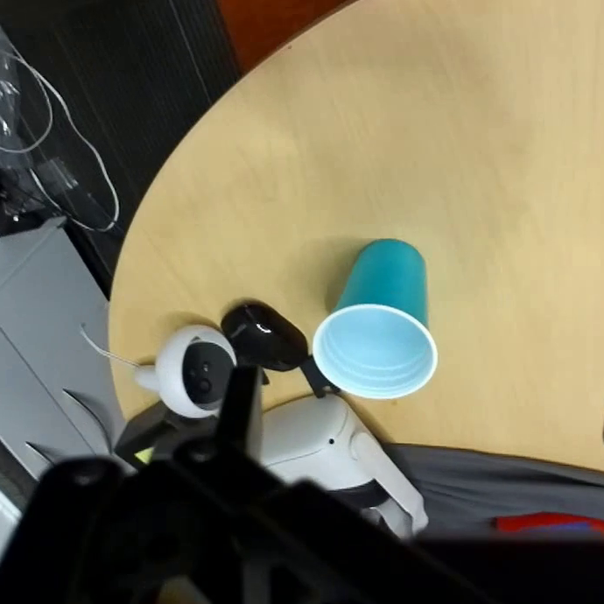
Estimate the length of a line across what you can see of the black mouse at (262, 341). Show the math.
Actual size ≈ 9.1 cm
Edges: (227, 313), (295, 368)
Apparent size = √((295 − 227)² + (368 − 313)²) = 87 px
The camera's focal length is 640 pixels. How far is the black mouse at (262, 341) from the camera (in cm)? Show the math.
Depth = focal length × actual size ÷ apparent size = 640 × 9.1 ÷ 87 = 66.9 cm
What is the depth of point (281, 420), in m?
0.689
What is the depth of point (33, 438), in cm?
132.7
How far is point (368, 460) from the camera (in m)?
0.651
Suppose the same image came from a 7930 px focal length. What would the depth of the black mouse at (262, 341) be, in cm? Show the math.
Depth = focal length × actual size ÷ apparent size = 7930 × 9.1 ÷ 87 = 829.5 cm
